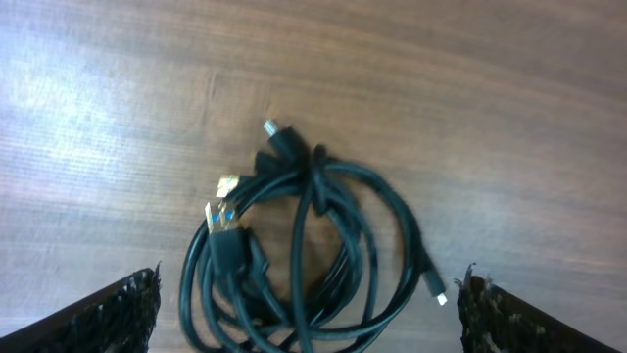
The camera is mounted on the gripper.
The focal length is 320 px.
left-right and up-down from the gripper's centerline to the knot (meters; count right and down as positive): 0.003, -0.002
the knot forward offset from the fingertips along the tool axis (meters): 0.096
